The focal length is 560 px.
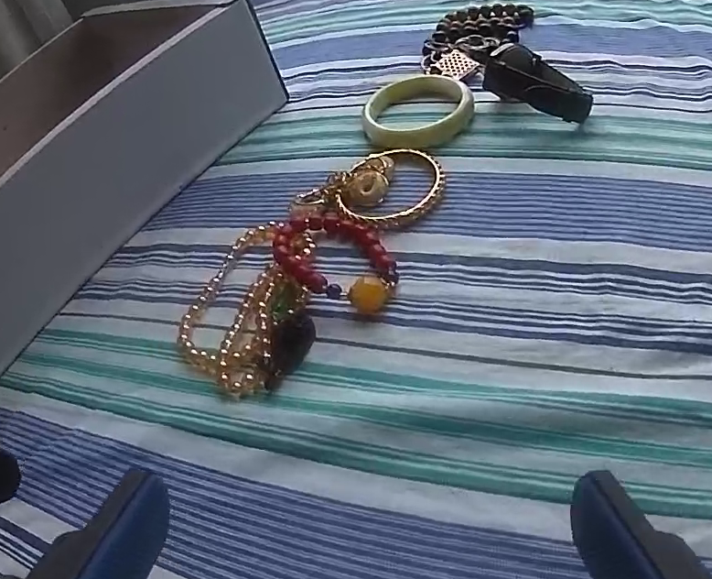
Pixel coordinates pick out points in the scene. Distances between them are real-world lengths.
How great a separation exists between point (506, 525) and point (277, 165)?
0.926 feet

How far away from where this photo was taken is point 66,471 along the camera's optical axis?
0.256m

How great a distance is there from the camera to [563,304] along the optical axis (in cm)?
25.5

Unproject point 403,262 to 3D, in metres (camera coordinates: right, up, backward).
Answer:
(0.025, 0.014, -0.301)

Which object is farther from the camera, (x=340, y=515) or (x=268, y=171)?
(x=268, y=171)

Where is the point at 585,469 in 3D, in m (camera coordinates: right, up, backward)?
(0.091, -0.071, -0.203)

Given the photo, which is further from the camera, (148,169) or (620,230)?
(148,169)

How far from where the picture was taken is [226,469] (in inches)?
9.45

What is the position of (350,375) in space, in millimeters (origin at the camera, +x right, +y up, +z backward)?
(-2, -40, -261)

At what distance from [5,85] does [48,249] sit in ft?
1.054

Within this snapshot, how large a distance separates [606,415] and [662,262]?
90 mm

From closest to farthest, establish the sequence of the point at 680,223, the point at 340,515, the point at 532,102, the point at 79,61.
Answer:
the point at 340,515 < the point at 680,223 < the point at 532,102 < the point at 79,61

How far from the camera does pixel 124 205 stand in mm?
367

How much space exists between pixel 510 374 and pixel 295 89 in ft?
1.054

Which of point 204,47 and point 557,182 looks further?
point 204,47

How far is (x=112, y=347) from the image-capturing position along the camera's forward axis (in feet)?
1.001

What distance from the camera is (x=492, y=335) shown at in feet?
0.839

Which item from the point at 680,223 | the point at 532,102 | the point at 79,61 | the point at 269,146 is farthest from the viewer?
the point at 79,61

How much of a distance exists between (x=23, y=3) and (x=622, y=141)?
0.952 m

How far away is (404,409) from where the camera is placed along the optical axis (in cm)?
24.2

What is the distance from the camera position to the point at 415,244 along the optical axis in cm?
30.6

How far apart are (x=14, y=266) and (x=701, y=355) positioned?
0.398 m

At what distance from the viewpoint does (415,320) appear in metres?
0.273
